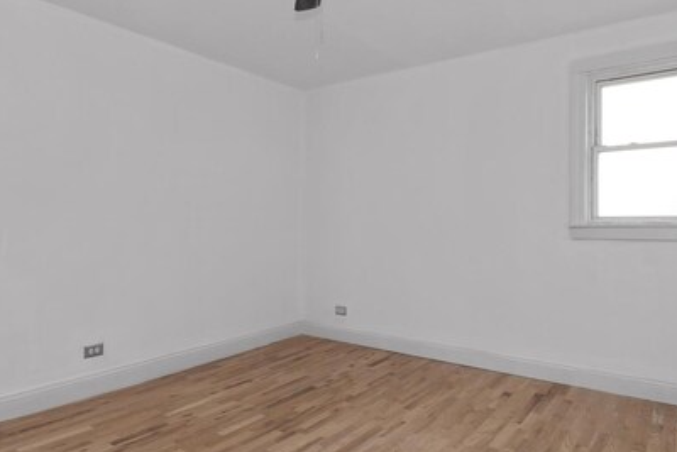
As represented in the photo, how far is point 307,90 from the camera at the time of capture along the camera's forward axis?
18.9 feet

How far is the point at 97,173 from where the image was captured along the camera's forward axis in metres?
3.78

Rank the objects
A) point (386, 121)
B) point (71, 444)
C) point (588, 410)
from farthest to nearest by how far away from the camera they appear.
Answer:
point (386, 121) > point (588, 410) > point (71, 444)

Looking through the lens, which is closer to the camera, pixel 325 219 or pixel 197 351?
pixel 197 351

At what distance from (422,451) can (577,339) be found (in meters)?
1.90

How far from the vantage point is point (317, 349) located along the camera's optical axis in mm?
5093

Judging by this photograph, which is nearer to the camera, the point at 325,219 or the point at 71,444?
the point at 71,444

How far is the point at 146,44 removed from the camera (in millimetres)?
4106

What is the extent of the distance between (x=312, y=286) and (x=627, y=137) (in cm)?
337

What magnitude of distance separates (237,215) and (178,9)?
2022mm

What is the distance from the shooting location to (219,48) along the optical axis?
14.3 ft

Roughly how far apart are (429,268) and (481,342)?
2.71 ft

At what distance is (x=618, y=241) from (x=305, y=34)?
9.58 ft

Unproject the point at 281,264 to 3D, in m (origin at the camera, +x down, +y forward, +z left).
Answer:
(0.43, 5.52, 0.63)

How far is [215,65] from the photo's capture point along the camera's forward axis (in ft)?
15.5

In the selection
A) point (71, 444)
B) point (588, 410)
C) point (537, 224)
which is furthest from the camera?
point (537, 224)

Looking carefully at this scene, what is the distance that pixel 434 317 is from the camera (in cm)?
486

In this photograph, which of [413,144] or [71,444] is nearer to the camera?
[71,444]

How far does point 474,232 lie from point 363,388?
173 centimetres

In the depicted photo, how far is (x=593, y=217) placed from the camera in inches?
162

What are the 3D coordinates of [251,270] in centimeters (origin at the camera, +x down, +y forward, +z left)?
(45, 514, 90)

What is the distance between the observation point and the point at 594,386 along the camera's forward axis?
4010mm

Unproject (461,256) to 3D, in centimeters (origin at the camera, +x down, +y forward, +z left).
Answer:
(28, 472, -112)
